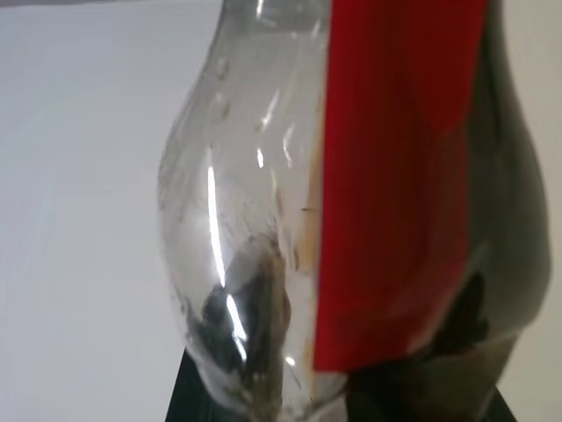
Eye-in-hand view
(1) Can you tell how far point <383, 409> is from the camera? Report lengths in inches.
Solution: 1.8 in
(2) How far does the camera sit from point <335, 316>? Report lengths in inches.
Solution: 4.7 in
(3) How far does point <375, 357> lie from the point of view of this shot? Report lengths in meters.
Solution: 0.063 m
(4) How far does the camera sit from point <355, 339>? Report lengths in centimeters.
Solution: 7.7 cm
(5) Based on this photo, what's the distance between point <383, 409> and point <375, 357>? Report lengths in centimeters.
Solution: 1.7 cm
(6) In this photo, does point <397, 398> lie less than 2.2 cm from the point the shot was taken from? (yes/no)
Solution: No
